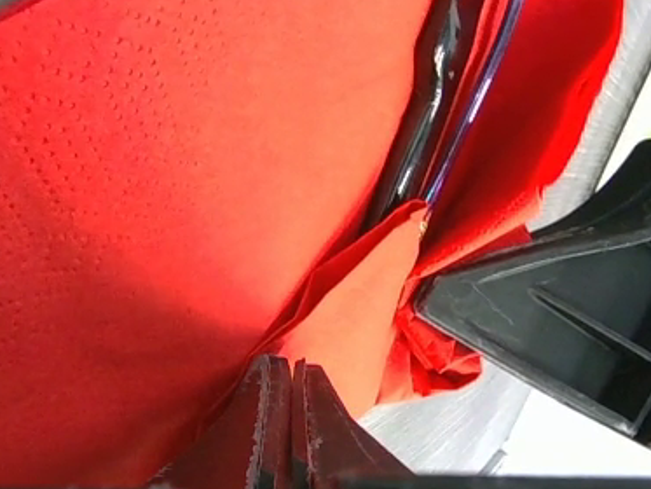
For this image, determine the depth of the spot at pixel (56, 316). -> ~0.09 m.
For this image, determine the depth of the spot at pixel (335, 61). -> ~0.12 m.
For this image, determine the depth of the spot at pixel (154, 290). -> ~0.10 m.
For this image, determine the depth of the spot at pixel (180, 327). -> ~0.11 m.
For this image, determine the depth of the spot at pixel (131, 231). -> ~0.09 m.
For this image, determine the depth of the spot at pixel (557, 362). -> ~0.21 m.
